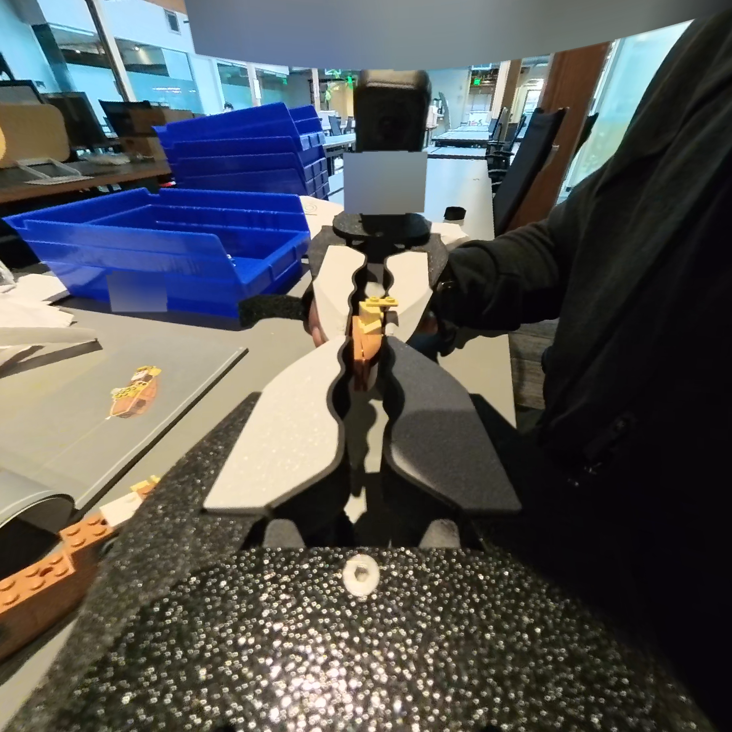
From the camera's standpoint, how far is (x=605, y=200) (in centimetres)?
23.6

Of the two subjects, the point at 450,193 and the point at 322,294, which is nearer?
the point at 322,294

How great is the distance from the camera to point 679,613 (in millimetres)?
137

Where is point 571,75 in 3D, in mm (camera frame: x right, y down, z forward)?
(770, -1090, 1151)

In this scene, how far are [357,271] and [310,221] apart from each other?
422 mm

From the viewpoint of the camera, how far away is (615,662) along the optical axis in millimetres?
41

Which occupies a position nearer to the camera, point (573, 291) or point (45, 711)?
point (45, 711)

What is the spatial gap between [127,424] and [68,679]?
252mm

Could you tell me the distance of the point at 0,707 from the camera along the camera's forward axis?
0.426 feet

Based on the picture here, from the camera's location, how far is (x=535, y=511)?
2.45 inches

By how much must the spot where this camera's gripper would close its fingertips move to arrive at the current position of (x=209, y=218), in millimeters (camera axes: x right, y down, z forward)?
(-259, -235, 368)

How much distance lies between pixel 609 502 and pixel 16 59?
297.80 inches

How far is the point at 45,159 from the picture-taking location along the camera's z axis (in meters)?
1.454

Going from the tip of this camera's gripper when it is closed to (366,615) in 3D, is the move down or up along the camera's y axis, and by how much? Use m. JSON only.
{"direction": "down", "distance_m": 0.047}

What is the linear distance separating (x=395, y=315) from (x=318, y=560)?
128 millimetres

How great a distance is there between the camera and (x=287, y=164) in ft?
1.990

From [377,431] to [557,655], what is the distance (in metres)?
0.205

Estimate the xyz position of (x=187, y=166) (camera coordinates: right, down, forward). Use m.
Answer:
(-0.371, -0.415, 0.637)

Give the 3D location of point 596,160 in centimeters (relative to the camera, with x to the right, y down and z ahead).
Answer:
(264.1, -236.1, 352.6)

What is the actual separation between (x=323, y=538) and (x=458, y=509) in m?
0.147

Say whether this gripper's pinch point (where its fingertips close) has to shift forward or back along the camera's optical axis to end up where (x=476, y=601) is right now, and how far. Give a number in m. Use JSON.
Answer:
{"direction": "back", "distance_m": 0.097}

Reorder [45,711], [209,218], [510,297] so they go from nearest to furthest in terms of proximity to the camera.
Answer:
[45,711] → [510,297] → [209,218]

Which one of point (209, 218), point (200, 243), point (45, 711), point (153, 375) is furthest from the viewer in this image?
point (209, 218)

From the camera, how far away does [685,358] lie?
0.144m

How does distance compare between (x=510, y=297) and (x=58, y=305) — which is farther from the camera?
(x=58, y=305)

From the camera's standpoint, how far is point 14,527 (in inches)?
7.27

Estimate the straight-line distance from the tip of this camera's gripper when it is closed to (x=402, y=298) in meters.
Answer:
0.046
